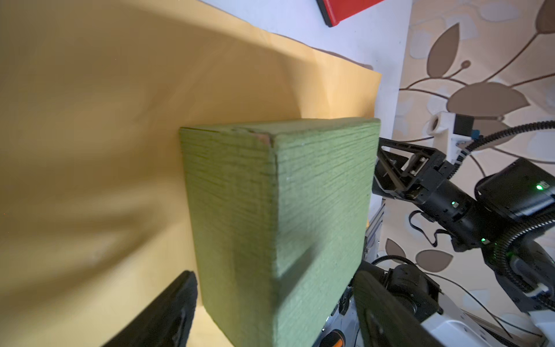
[INFO] gripper line to the paper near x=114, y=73, vertical (wrist cam) (centimetres): 8.7 up
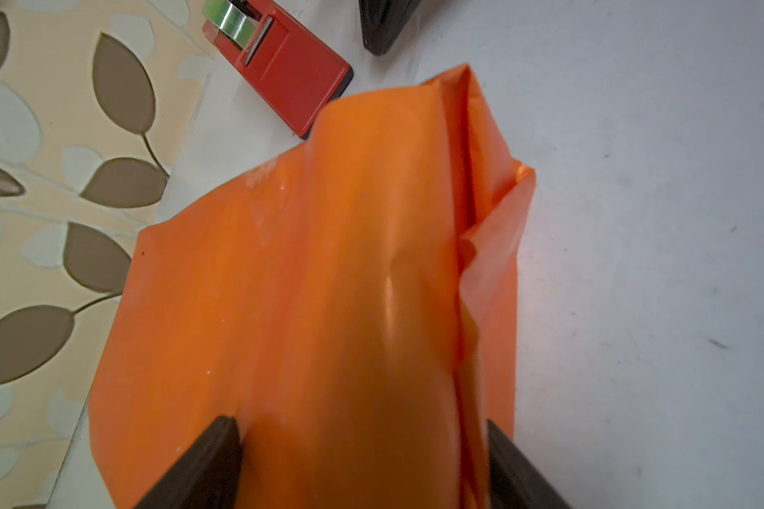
[INFO] gripper line to the orange paper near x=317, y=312, vertical (wrist cam) (centimetres): 3.8 up
